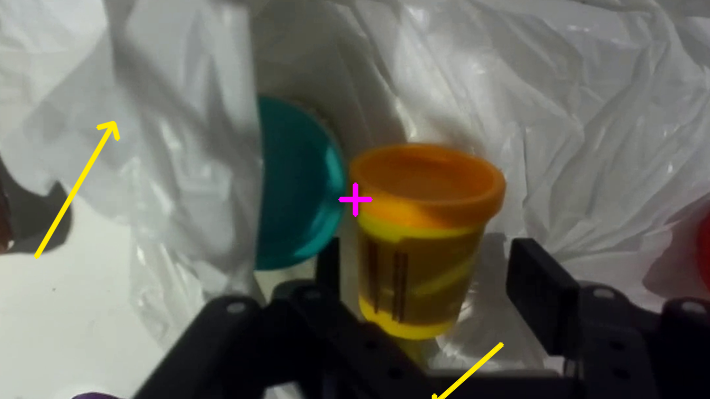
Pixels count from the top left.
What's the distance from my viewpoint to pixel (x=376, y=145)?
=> Around 17.8 cm.
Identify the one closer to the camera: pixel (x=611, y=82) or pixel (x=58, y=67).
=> Pixel (x=58, y=67) is in front.
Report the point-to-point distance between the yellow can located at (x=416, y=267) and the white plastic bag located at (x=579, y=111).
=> Roughly 8.0 cm in a straight line.
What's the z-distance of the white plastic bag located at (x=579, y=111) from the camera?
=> About 16.7 cm.
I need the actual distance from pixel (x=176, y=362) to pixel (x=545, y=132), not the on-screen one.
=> My estimate is 14.0 cm.
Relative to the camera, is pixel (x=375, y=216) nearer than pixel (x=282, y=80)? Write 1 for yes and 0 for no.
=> 1
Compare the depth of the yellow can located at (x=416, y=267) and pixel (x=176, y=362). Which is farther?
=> The yellow can located at (x=416, y=267), it's more distant.
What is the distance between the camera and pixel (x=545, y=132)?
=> Estimated at 17.1 cm.
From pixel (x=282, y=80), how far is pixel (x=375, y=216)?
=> Approximately 6.4 cm.
